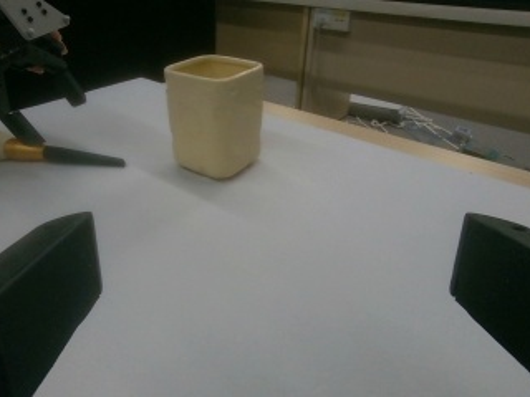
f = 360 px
**What's the distance between the cup at x=216, y=113 and the brush at x=40, y=149?
Options: 43.8 cm | 5.3 cm | 21.7 cm | 10.7 cm**
21.7 cm

**teleop here, will the cup at x=216, y=113 fit between the pads at 6.9 cm open?
Options: No | Yes**
No

**The length of the cup at x=216, y=113 is what?
Options: 13.7 cm | 25.1 cm**
13.7 cm

